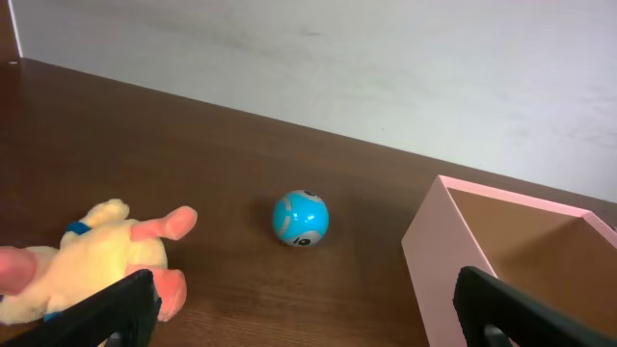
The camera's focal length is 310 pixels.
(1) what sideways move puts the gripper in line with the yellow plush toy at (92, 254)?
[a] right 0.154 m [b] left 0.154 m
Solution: b
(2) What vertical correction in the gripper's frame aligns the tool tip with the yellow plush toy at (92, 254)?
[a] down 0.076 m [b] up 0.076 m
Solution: a
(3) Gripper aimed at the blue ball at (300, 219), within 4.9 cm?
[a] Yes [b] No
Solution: b
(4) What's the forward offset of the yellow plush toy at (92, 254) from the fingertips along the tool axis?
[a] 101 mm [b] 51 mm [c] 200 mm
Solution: a
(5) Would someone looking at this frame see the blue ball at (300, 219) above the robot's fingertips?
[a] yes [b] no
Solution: a
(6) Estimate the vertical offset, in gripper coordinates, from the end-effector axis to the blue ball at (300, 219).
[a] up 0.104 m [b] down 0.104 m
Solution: b
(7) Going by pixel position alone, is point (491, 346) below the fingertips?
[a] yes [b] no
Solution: a
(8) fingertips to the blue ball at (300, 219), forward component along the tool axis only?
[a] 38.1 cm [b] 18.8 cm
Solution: b
